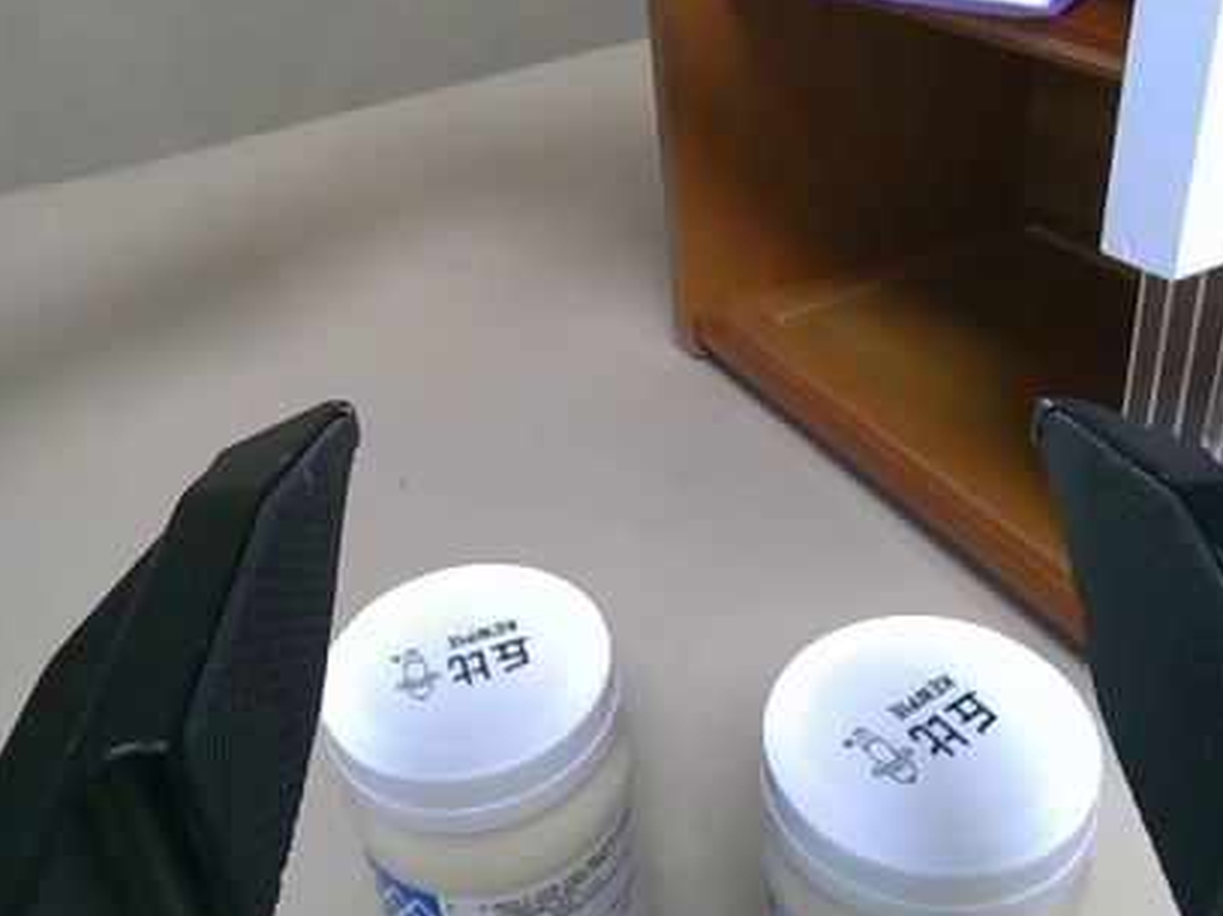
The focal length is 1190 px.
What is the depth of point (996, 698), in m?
0.18
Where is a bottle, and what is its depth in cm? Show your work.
Location: (473, 707)
Opposite edges: (350, 797), (629, 753)
Span in pixels = √((629 - 350)² + (797 - 753)²) = 282 px
Physical span ≈ 4.6 cm
Depth = focal length · physical span / span in pixels = 1190 · 4.6 / 282 = 19.4 cm
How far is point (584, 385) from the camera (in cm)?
41.0
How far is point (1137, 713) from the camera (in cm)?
8.9
